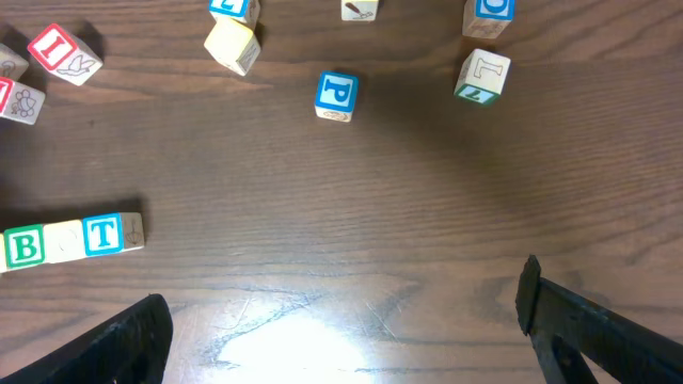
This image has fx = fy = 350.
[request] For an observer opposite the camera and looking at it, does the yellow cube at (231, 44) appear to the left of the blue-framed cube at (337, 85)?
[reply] No.
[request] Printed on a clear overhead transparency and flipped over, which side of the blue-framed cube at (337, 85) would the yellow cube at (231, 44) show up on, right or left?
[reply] Right.
